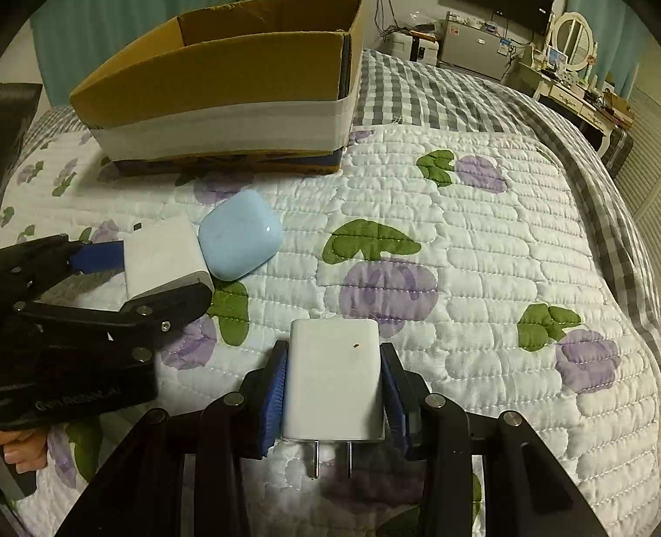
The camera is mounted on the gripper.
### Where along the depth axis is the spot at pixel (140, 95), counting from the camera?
The spot at pixel (140, 95) lies at roughly 11.2 cm from the camera.

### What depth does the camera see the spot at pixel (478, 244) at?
The range from the camera to the spot at pixel (478, 244) is 13.9 cm.

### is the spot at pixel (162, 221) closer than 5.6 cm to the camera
No

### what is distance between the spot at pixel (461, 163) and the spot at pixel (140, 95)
The spot at pixel (140, 95) lies at a distance from the spot at pixel (461, 163) of about 23.5 cm.

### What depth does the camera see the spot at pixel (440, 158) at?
The spot at pixel (440, 158) is at a depth of 18.5 cm.

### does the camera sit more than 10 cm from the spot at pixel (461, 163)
Yes

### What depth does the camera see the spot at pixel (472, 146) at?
The spot at pixel (472, 146) is at a depth of 19.1 cm.

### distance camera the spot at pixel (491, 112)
The spot at pixel (491, 112) sits 22.4 cm from the camera.

